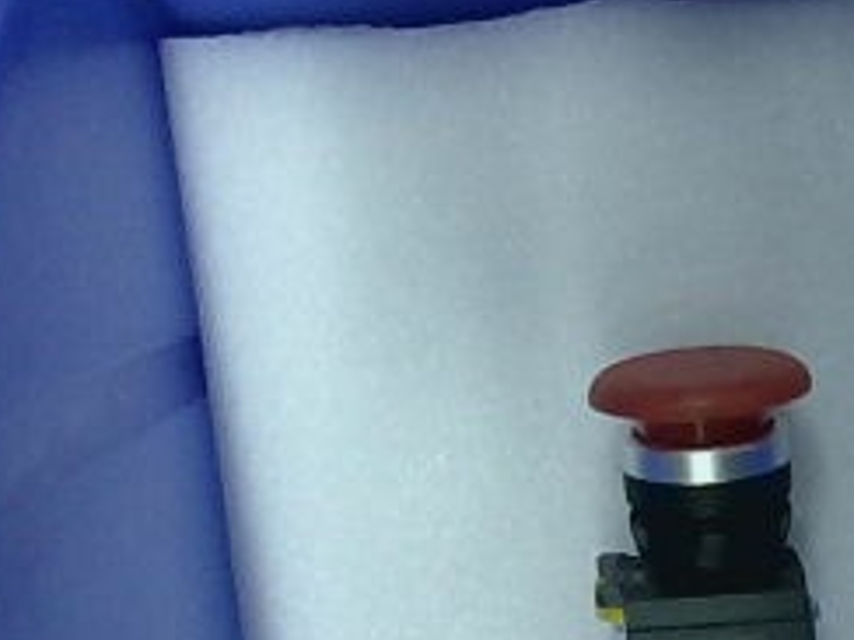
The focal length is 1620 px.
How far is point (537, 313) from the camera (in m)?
0.30
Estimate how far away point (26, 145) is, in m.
0.23
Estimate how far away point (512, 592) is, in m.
0.31
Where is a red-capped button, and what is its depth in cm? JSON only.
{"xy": [705, 393], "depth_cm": 26.5}
